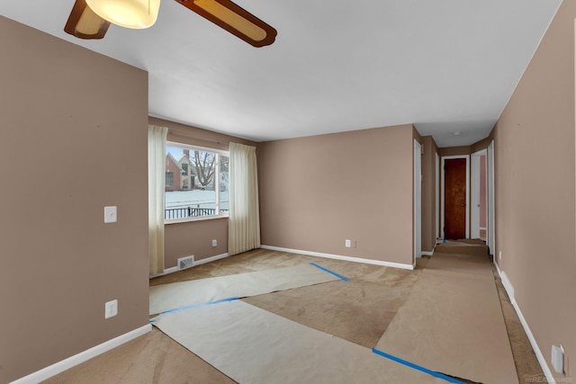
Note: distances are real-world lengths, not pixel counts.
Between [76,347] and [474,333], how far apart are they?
3.29m

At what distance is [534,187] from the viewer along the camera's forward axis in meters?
2.17

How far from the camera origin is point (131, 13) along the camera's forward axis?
0.97 metres

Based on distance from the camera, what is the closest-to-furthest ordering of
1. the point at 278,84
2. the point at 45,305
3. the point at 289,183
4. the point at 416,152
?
the point at 45,305 < the point at 278,84 < the point at 416,152 < the point at 289,183

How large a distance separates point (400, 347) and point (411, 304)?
952mm

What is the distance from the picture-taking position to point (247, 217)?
5.59m

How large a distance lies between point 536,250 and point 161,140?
14.4 feet

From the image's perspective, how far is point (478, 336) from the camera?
94.0 inches

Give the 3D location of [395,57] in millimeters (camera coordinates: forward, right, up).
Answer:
(2186, 864, 1084)

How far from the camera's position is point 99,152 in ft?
7.20

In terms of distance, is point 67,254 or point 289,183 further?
point 289,183

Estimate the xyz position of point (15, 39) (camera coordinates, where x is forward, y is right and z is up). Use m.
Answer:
(1.79, -1.79, 1.01)

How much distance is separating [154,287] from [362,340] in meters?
2.69

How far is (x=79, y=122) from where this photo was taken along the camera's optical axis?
2.10 meters

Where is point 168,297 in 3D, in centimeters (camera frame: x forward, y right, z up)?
(327, -143, -126)

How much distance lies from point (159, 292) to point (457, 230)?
692cm

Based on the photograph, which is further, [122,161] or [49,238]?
[122,161]

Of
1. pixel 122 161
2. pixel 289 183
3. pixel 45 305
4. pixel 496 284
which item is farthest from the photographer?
pixel 289 183

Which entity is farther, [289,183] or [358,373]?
[289,183]

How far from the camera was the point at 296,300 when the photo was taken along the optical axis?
10.5ft

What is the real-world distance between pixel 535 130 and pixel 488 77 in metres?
0.76

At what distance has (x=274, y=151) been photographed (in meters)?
5.79

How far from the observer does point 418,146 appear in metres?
4.91
